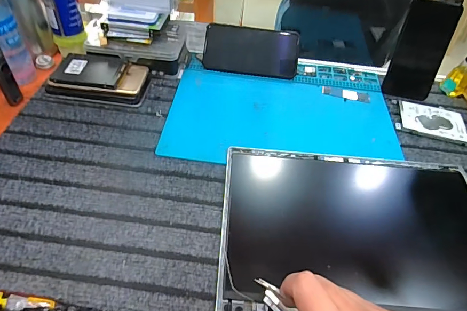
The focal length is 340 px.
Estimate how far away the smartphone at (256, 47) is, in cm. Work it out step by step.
Edge pixels: (204, 45), (298, 56)
Real span across the line of sight ≈ 16.0 cm
Apparent span = √((298 − 204)² + (56 − 45)²) = 95 px
Depth = focal length × real span ÷ apparent span = 340 × 16.0 ÷ 95 = 57.3 cm
